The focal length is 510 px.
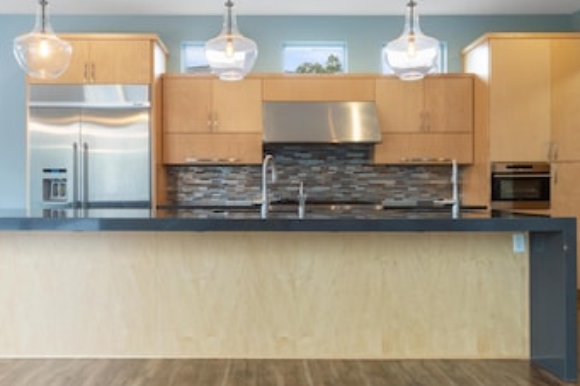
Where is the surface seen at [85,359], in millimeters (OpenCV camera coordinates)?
(-1169, 948, 2898)

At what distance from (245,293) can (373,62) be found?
340 cm

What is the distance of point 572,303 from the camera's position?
2.71 meters

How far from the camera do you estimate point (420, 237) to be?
9.74ft

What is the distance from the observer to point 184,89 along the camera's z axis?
5.01m

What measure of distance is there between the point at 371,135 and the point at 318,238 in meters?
2.33

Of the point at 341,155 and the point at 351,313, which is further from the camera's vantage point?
the point at 341,155

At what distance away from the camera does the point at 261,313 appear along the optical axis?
296 cm

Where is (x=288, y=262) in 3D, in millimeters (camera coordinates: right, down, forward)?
(-16, 394, 2944)

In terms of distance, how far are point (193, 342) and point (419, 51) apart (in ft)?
7.14

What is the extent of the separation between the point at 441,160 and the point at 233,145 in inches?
80.8

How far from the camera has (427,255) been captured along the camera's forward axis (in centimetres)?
298

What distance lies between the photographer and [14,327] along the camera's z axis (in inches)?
114

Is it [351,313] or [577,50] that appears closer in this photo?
[351,313]

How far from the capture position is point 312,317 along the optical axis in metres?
2.97

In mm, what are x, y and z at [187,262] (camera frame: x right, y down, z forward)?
(-589, 396, 2914)

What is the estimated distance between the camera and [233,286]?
2940 millimetres

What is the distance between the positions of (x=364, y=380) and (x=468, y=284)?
2.71 ft

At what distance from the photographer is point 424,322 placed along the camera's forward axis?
301 cm

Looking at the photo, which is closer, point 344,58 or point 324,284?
point 324,284

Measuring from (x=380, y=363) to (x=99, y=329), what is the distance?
161 cm
